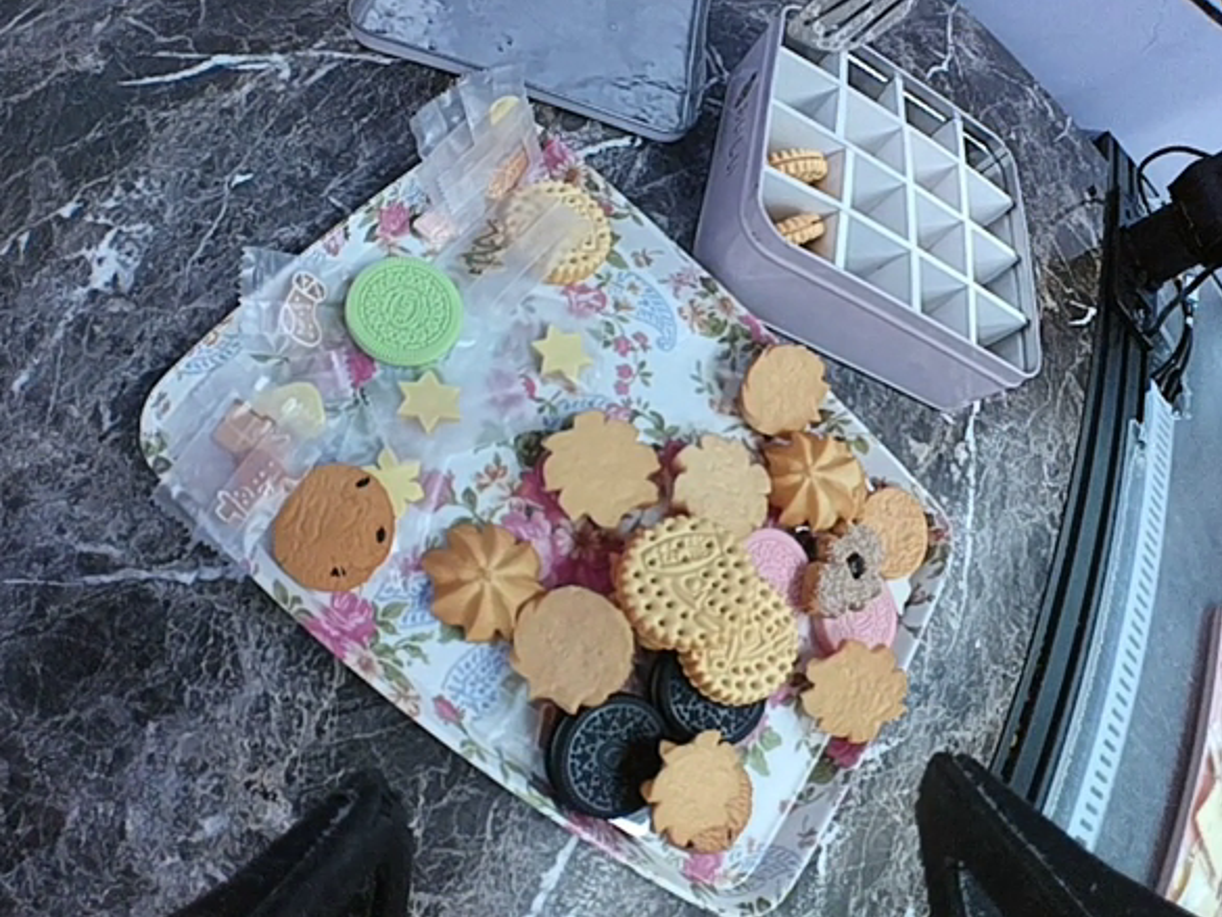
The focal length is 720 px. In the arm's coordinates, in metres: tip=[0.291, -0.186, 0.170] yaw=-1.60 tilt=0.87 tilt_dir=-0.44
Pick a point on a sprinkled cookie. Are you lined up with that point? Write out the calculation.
Sprinkled cookie: pixel (337, 523)
Going straight down, the gripper lands at: (474, 736)
Gap right in the image ≈ -0.049 m
Gap up in the image ≈ 0.067 m
Image right, in the arm's axes = (cos(yaw), sin(yaw)) = (cos(-1.60), sin(-1.60)) = (-0.029, -1.000)
Image up, in the arm's axes = (-sin(yaw), cos(yaw)) = (1.000, -0.029)
Move = gap right × image right + gap up × image up = -0.049 × (-0.029, -1.000) + 0.067 × (1.000, -0.029) = (0.068, 0.047) m
New position = tip + move = (0.291, -0.186) + (0.068, 0.047) = (0.359, -0.139) m
Length of the move = √(0.068² + 0.047²) = 0.083 m
Lined up (within 0.02 m)? 0.083 ≥ 0.02, so no
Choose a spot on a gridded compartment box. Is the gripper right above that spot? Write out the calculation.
Gridded compartment box: pixel (911, 289)
Going straight down, the gripper lands at: (474, 736)
Gap right in the image ≈ 0.181 m
Gap up in the image ≈ 0.187 m
Image right, in the arm's axes = (cos(yaw), sin(yaw)) = (cos(-1.60), sin(-1.60)) = (-0.029, -1.000)
Image up, in the arm's axes = (-sin(yaw), cos(yaw)) = (1.000, -0.029)
Move = gap right × image right + gap up × image up = 0.181 × (-0.029, -1.000) + 0.187 × (1.000, -0.029) = (0.182, -0.186) m
New position = tip + move = (0.291, -0.186) + (0.182, -0.186) = (0.473, -0.372) m
Length of the move = √(0.182² + (-0.186)²) = 0.260 m
Lined up (within 0.02 m)? 0.260 ≥ 0.02, so no
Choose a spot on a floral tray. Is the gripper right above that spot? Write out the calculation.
Floral tray: pixel (675, 341)
Going straight down, the gripper lands at: (474, 736)
Gap right in the image ≈ 0.079 m
Gap up in the image ≈ 0.160 m
Image right, in the arm's axes = (cos(yaw), sin(yaw)) = (cos(-1.60), sin(-1.60)) = (-0.029, -1.000)
Image up, in the arm's axes = (-sin(yaw), cos(yaw)) = (1.000, -0.029)
Move = gap right × image right + gap up × image up = 0.079 × (-0.029, -1.000) + 0.160 × (1.000, -0.029) = (0.158, -0.084) m
New position = tip + move = (0.291, -0.186) + (0.158, -0.084) = (0.449, -0.270) m
Length of the move = √(0.158² + (-0.084)²) = 0.179 m
Lined up (within 0.02 m)? 0.179 ≥ 0.02, so no
